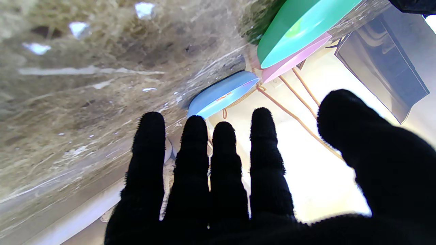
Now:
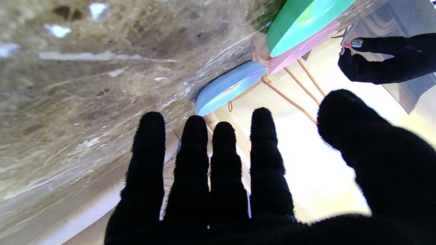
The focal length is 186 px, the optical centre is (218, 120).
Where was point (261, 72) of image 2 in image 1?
[253, 82]
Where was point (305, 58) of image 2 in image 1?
[299, 67]
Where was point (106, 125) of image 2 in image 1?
[93, 133]
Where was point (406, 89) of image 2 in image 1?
[398, 99]
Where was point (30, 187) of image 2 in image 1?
[15, 195]
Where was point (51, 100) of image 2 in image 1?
[33, 112]
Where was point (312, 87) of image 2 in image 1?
[305, 96]
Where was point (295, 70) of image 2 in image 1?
[290, 79]
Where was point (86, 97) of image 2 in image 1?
[70, 108]
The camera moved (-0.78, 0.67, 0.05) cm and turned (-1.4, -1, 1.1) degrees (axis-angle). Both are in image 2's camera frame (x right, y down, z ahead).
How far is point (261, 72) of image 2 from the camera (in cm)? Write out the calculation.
In image 1: (253, 82)
Lens distortion: small
Corrected for the turn = (253, 82) rotated by (1.4, 1, -1.1) degrees = (256, 76)
Shift in x = 256 - 261 = -5 px, too small to triangulate
Depth ≈ 30.0 cm
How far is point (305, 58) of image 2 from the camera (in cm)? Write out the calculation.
In image 1: (299, 67)
Lens distortion: small
Corrected for the turn = (299, 67) rotated by (1.4, 1, -1.1) degrees = (302, 60)
Shift in x = 302 - 305 = -3 px, too small to triangulate
Depth ≈ 72.0 cm
